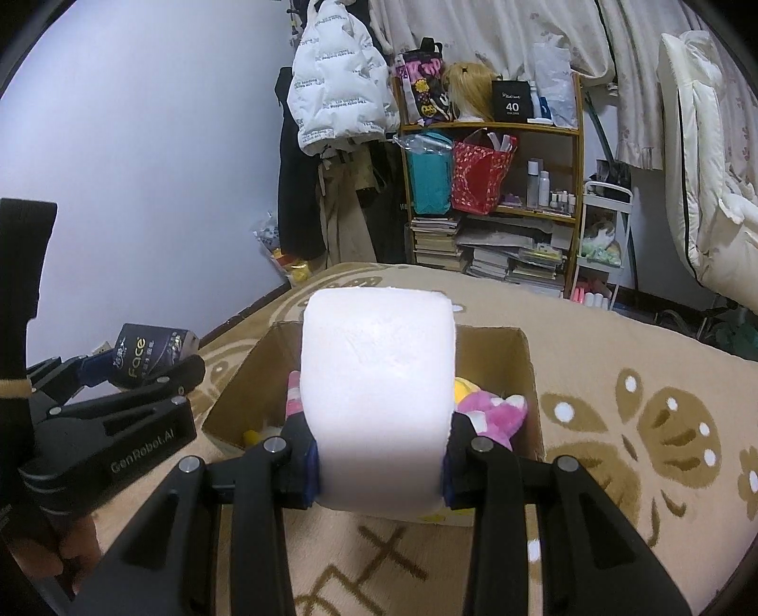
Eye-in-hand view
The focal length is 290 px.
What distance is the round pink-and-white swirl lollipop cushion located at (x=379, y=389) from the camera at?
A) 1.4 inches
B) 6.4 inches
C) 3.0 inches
C)
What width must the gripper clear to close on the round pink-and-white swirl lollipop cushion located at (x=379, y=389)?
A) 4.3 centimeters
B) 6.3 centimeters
A)
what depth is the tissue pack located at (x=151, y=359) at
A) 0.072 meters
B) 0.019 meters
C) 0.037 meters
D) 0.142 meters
D)
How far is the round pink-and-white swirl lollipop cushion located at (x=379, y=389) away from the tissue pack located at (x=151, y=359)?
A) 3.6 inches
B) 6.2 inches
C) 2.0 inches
B)
